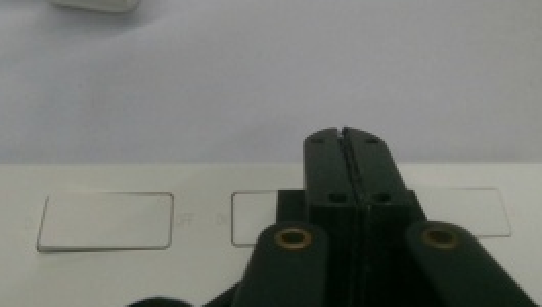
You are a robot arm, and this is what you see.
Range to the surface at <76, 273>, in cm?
10.2
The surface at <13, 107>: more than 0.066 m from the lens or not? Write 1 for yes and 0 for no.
1
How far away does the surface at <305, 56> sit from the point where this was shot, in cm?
17.0
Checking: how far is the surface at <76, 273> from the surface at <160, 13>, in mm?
109
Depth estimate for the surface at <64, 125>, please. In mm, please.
148
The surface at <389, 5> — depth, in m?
0.187
